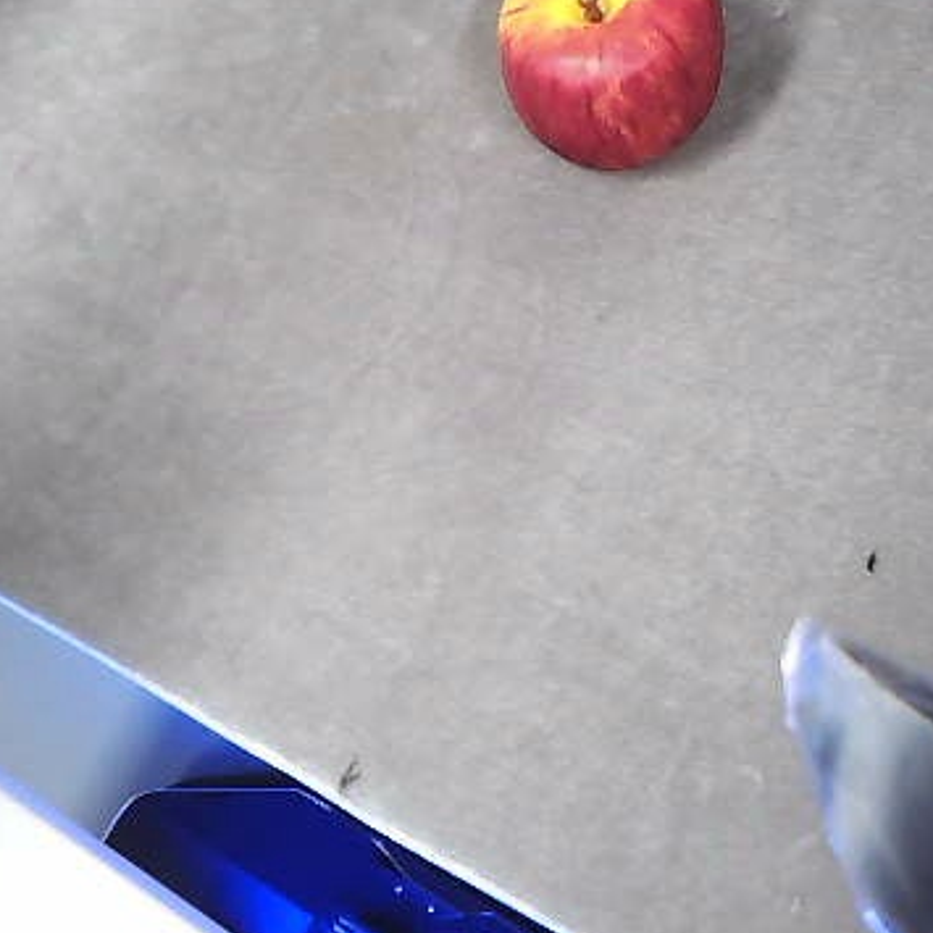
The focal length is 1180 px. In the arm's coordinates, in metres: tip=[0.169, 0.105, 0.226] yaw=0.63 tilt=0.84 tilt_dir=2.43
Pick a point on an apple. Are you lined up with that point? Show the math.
Apple: pixel (613, 38)
Spot straight below the gripper: (578, 851)
Error right in the picture ≈ 0.029 m
Error up in the picture ≈ 0.218 m
Picture right, in the arm's axes = (cos(yaw), sin(yaw)) = (cos(0.63), sin(0.63)) = (0.808, 0.589)
Picture up, in the arm's axes = (-sin(yaw), cos(yaw)) = (-0.589, 0.808)
Move = error right × picture right + error up × picture up = 0.029 × (0.808, 0.589) + 0.218 × (-0.589, 0.808) = (-0.105, 0.193) m
Target = tip + move = (0.169, 0.105) + (-0.105, 0.193) = (0.064, 0.298) m
Length of the move = √((-0.105)² + 0.193²) = 0.220 m
Lined up (within 0.02 m)? 0.220 ≥ 0.02, so no
